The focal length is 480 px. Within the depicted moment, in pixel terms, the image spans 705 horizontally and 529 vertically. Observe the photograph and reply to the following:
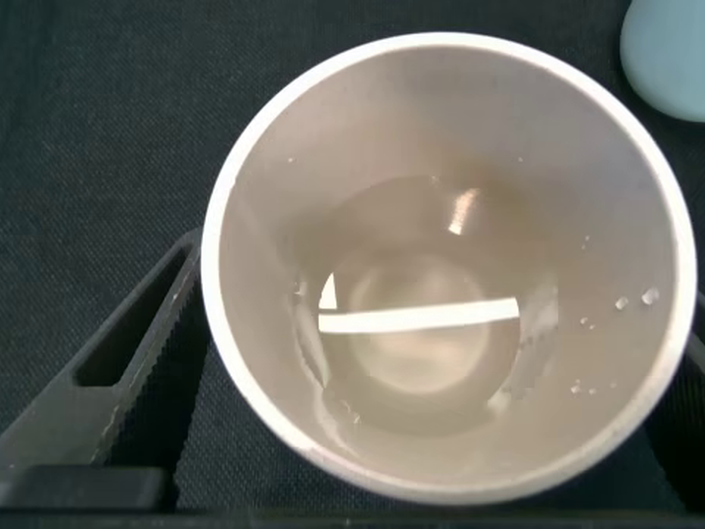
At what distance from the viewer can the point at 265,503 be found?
160 millimetres

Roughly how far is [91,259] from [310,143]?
0.14m

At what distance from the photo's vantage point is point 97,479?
67 mm

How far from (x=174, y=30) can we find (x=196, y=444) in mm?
184

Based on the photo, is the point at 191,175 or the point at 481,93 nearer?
the point at 481,93

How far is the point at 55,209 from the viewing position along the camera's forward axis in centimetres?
19.9

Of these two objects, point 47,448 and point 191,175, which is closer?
point 47,448

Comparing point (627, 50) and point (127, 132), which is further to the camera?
point (127, 132)

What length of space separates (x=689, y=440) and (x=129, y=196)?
20.0cm

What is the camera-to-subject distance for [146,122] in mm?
208

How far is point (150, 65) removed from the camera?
8.54 inches

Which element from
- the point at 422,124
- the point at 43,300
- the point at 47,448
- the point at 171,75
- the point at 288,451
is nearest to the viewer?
the point at 47,448

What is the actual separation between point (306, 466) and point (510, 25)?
19.5 centimetres

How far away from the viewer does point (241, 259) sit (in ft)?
0.29

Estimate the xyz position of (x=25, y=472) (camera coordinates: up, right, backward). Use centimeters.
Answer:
(-3.0, -4.7, -6.8)

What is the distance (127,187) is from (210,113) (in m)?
0.05

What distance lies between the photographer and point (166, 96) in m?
0.21

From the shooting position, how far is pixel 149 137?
205 millimetres

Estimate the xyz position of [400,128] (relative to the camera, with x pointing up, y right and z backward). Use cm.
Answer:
(3.0, 1.0, -10.3)

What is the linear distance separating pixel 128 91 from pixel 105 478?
19.3cm

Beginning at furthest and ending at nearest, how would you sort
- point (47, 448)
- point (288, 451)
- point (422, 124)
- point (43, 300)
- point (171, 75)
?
point (171, 75) > point (43, 300) > point (288, 451) > point (422, 124) > point (47, 448)

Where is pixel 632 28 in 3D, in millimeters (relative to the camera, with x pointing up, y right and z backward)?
(90, 106, -176)

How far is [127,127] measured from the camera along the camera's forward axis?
208 millimetres
